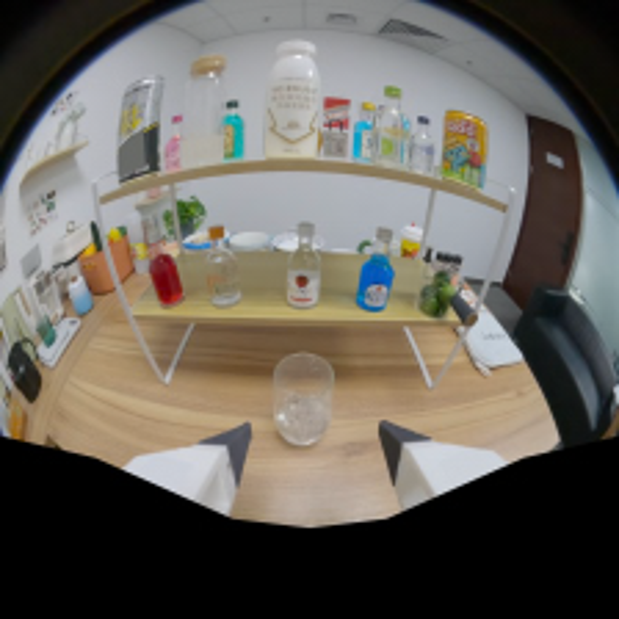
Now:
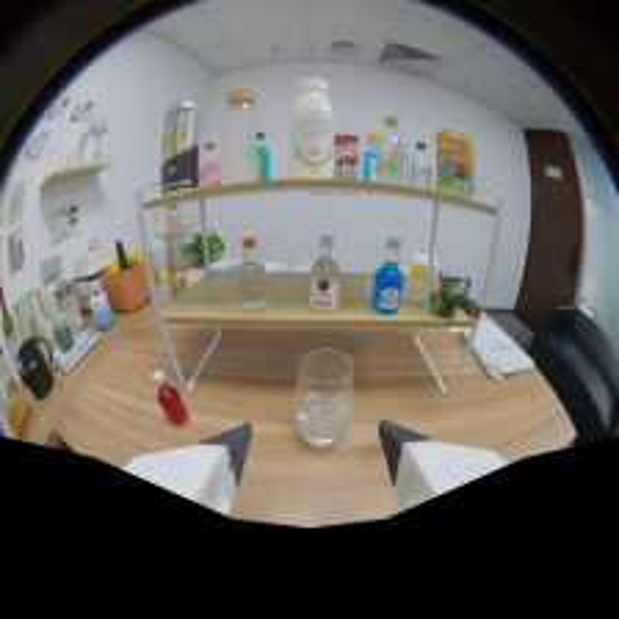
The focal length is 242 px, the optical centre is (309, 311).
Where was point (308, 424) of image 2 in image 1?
[287, 425]
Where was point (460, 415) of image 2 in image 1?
[443, 411]
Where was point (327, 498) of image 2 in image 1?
[308, 498]
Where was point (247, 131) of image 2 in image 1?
[213, 102]
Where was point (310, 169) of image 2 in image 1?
[287, 147]
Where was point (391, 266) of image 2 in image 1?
[379, 259]
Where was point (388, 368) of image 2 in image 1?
[372, 355]
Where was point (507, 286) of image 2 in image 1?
[496, 259]
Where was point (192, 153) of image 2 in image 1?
[151, 133]
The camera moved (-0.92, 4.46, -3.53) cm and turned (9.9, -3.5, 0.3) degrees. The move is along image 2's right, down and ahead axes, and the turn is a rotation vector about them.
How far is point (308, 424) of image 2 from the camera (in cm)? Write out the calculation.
Same point in image 1: (287, 425)
Lens distortion: too large to triangulate
Estimated depth ≈ 27.0 cm
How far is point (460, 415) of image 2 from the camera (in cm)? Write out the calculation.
Same point in image 1: (443, 411)
Lens distortion: too large to triangulate
Estimated depth ≈ 32.5 cm
